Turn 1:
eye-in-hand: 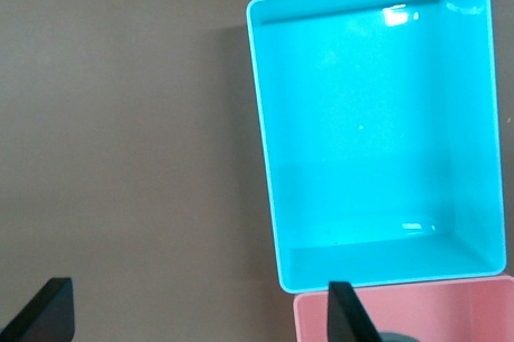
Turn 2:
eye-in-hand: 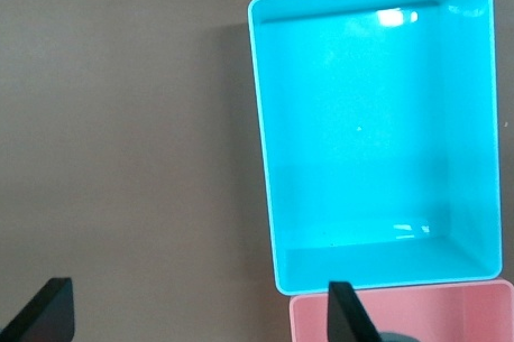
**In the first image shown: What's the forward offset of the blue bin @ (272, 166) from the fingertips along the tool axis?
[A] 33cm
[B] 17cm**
[A]

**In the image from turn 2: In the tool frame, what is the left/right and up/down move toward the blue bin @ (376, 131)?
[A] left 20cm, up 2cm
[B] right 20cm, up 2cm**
[B]

